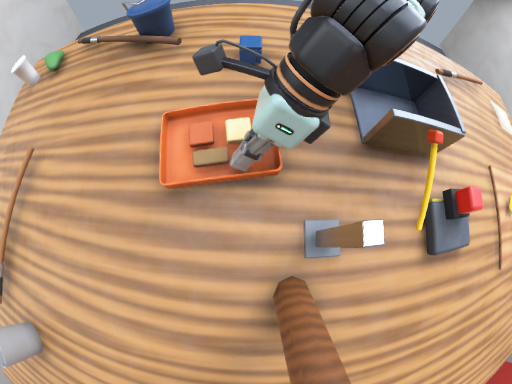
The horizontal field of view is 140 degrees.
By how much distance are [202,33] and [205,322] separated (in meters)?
0.60

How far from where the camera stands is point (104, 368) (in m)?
0.22

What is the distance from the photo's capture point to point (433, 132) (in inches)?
8.44

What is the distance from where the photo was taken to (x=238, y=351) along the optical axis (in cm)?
25.0

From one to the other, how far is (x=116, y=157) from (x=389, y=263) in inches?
19.99

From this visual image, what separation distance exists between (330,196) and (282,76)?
0.678 ft

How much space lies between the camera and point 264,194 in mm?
308

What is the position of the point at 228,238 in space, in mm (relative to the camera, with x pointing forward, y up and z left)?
(291, -66, 39)

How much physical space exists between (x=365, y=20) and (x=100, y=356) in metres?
0.57

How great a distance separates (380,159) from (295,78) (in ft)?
0.88

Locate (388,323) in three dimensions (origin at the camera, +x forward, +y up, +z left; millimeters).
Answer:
(261, -227, -229)

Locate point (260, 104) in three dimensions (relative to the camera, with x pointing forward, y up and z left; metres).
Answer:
(0.196, 0.087, -0.004)

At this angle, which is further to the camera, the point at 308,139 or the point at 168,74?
the point at 168,74

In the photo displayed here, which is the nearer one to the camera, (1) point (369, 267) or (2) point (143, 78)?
(1) point (369, 267)

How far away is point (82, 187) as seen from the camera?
299mm

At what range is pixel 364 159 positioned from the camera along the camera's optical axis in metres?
0.33

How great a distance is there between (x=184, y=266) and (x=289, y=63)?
282 mm

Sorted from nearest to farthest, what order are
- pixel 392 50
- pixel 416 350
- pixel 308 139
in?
pixel 392 50 → pixel 308 139 → pixel 416 350

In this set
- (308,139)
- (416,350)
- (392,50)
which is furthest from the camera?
(416,350)

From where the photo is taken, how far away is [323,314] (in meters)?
0.27

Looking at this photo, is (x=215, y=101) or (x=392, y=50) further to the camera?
(x=215, y=101)

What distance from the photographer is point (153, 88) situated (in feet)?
1.16

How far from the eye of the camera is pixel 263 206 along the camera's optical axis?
30.4cm
